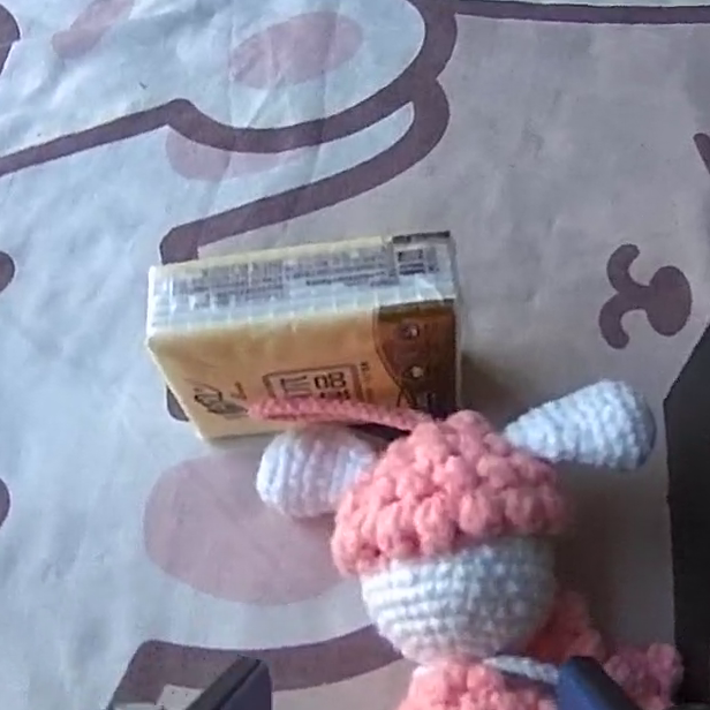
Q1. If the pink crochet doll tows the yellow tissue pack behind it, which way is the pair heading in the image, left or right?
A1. right

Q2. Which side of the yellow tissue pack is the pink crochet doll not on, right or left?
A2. left

